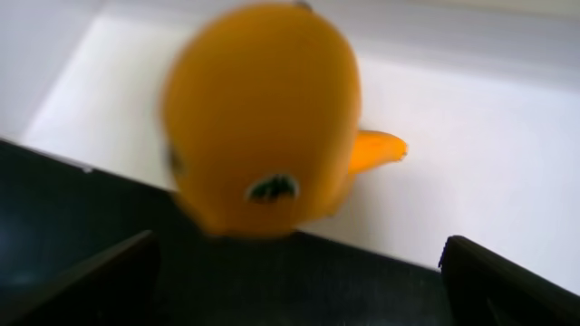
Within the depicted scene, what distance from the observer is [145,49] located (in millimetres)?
258

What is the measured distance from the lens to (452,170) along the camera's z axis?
18.6 centimetres

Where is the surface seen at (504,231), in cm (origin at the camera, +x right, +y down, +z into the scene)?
(12.9, 4.0, 17.0)

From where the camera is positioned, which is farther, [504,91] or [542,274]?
[504,91]

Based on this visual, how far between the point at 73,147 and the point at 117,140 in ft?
0.127

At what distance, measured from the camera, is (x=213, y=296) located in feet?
0.787

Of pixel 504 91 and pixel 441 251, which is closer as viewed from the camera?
pixel 441 251

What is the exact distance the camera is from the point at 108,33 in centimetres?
27.0

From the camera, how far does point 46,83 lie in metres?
0.253

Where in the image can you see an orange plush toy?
(264, 119)

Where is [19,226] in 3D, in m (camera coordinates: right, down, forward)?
(-0.261, 0.062, 0.288)

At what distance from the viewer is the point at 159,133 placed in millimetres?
226

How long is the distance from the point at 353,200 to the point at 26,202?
0.322m

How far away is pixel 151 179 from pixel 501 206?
231 mm

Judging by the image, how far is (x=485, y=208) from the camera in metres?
0.176

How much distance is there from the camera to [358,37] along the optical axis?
0.229 meters

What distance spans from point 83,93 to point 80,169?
0.083 meters

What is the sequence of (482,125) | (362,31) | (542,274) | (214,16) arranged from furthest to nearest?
(214,16) > (362,31) > (482,125) > (542,274)
